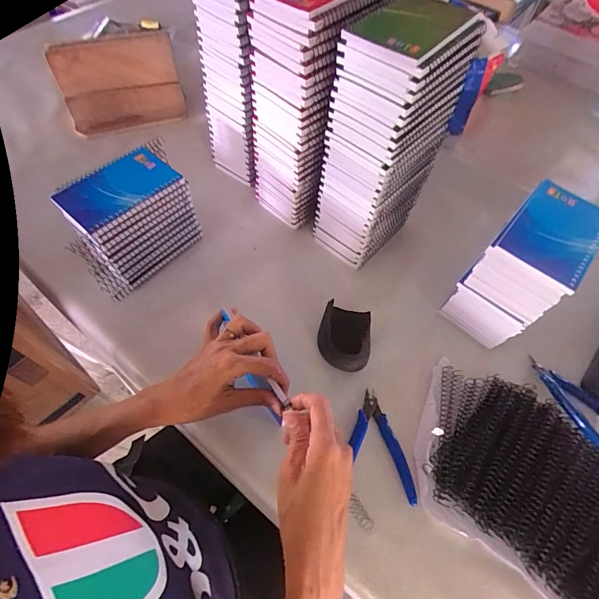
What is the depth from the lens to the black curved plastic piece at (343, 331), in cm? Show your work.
Edge pixels: (333, 299), (333, 367)
Real size parallel to the image plane ≈ 8.7 cm
Apparent size = 367 − 299 = 68 px
Focal length ≈ 380 px
Distance = focal length × real size ÷ apparent size = 380 × 8.7 ÷ 68 = 48.6 cm
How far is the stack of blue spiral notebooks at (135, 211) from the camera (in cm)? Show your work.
Edge pixels: (75, 252), (180, 173)
Real size parallel to the image plane ≈ 17.4 cm
Apparent size = √((180 − 75)² + (252 − 173)²) = 131 px
Distance = focal length × real size ÷ apparent size = 380 × 17.4 ÷ 131 = 50.5 cm
